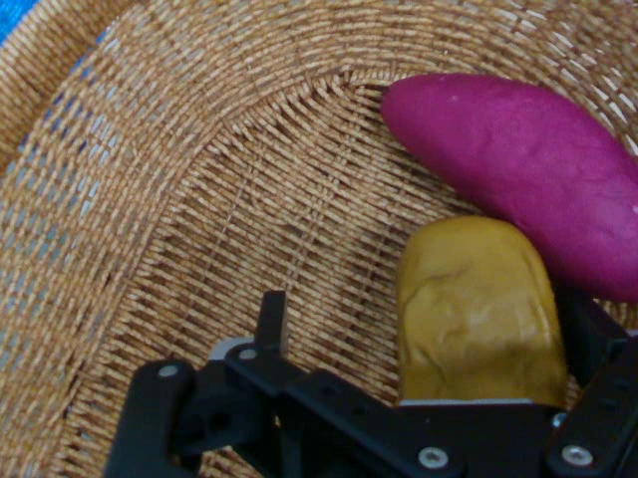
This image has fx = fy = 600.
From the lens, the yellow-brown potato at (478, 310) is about 0.172 metres away.
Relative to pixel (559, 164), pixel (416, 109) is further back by 0.030 metres.
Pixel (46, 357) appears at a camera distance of 0.239 metres.
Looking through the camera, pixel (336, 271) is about 0.239 metres away.
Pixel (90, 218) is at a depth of 0.243 metres.
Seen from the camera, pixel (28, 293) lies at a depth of 0.234 metres.
